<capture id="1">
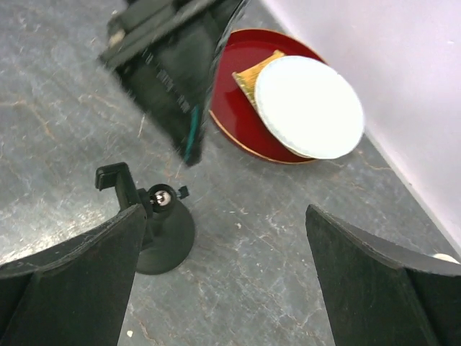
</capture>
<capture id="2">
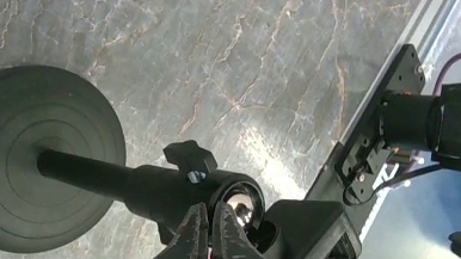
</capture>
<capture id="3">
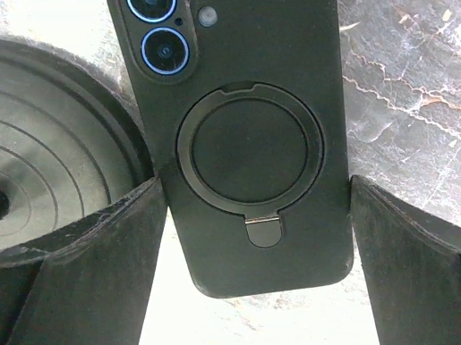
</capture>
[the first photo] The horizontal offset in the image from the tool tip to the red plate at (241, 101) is 1.1 in right.
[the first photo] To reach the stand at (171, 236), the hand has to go left.
